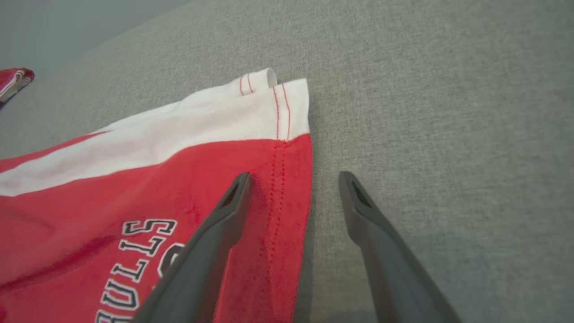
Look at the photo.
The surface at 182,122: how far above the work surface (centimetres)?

~1.9 centimetres

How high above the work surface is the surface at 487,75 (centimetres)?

~0.0 centimetres

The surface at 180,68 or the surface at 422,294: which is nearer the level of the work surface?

the surface at 180,68

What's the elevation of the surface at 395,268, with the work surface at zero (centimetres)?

~2.7 centimetres

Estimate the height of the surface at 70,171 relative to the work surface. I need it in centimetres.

~1.7 centimetres

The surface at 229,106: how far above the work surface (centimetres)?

~1.8 centimetres

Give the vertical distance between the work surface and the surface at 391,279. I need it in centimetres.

~2.8 centimetres

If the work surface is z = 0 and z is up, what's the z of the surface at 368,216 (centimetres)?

~1.7 centimetres

